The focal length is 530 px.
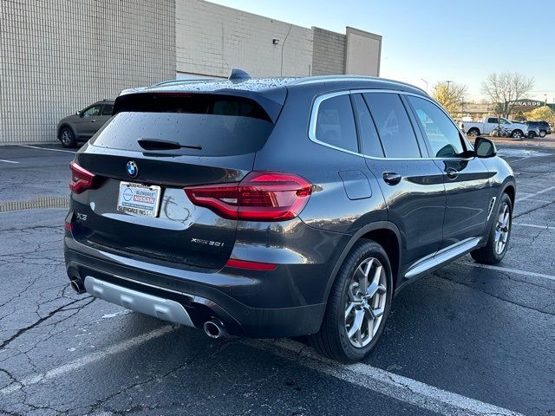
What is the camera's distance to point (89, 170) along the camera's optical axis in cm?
345

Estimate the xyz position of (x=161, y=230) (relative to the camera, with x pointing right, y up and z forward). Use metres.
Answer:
(-0.67, -0.13, 3.06)

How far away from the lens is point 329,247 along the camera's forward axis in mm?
3117

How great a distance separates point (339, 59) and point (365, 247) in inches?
1276

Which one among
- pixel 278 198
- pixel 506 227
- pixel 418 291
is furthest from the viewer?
pixel 506 227

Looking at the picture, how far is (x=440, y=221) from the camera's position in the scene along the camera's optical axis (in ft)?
14.6

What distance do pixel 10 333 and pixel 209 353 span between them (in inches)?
60.3

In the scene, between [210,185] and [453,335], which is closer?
[210,185]

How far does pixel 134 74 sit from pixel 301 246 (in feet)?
73.1

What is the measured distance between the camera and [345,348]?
3.42m

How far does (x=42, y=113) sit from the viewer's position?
813 inches

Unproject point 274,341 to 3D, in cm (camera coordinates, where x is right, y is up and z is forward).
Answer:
(-2, -100, 393)

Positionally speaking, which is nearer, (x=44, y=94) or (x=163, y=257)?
(x=163, y=257)

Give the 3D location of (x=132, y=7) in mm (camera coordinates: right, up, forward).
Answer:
(-6220, 8597, 22547)

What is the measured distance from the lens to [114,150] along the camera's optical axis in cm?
337

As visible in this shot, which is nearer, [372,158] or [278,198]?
[278,198]

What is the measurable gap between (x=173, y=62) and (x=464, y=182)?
21.8 m

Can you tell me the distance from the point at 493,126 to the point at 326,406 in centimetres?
5018

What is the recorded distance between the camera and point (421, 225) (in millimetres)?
4148

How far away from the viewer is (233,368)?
11.4 ft

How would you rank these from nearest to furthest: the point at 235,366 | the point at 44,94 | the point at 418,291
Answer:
the point at 235,366, the point at 418,291, the point at 44,94

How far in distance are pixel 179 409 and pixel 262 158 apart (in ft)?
4.91

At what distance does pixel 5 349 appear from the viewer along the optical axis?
12.0 ft
